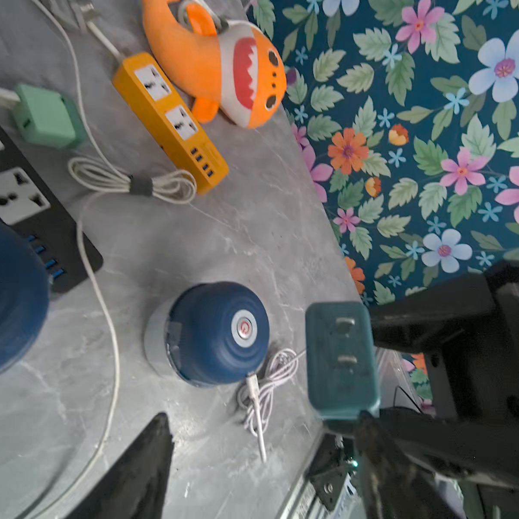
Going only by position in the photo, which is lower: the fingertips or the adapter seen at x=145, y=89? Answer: The fingertips.
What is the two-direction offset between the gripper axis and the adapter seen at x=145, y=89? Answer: Left by 140 mm, up by 103 mm.
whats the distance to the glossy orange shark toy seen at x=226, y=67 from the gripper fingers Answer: 414 mm.
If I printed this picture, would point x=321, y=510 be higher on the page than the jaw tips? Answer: No.
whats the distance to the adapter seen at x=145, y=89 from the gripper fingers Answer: 361 mm.
